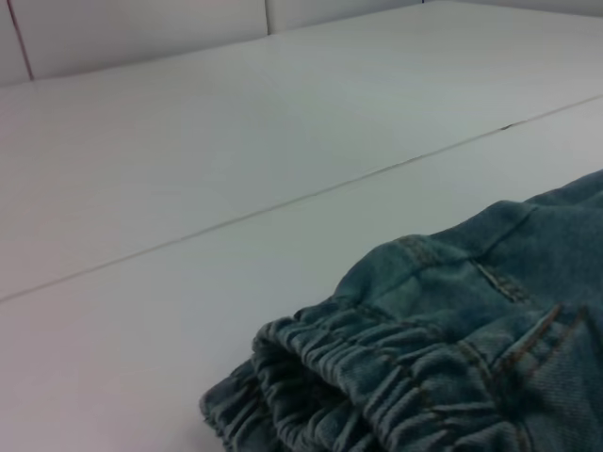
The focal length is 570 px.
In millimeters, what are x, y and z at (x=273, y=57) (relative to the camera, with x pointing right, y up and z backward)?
(-32, 258, -865)

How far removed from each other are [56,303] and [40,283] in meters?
0.029

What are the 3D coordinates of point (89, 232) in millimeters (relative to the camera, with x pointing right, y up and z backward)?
(-148, -2, -417)

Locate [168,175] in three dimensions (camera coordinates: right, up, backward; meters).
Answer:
(-0.110, 0.046, -0.498)

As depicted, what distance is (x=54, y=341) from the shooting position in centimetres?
31.1

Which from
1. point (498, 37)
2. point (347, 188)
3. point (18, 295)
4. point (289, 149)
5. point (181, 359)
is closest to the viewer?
point (181, 359)

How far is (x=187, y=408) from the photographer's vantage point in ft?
0.859

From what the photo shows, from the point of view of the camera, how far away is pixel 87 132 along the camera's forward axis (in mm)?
621

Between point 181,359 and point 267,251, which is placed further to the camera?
point 267,251

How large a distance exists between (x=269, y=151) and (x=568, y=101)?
1.011 feet

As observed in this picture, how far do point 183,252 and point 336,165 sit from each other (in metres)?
0.170

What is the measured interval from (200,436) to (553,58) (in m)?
0.675

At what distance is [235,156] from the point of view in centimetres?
52.3

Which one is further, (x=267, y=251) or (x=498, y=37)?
(x=498, y=37)

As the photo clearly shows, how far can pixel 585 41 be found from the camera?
0.794 m

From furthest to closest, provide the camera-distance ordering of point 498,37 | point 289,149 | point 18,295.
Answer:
point 498,37 > point 289,149 > point 18,295

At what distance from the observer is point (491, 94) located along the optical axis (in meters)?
0.624

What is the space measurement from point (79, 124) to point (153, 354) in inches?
16.97

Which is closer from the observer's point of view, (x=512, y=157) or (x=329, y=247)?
(x=329, y=247)

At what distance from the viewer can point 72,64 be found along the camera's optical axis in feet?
2.836

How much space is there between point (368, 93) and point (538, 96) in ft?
0.589

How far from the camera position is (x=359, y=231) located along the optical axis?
0.389 meters

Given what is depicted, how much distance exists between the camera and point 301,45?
3.030 ft
